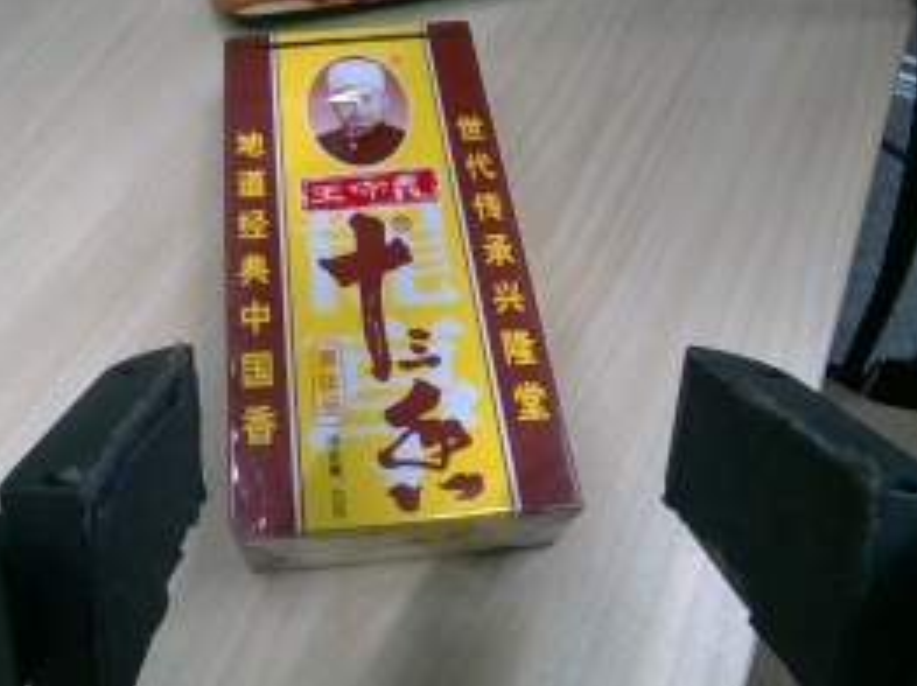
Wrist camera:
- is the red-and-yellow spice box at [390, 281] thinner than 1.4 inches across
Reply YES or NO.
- NO
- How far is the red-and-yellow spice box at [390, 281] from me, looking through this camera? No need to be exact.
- It's roughly 14 centimeters from the lens.
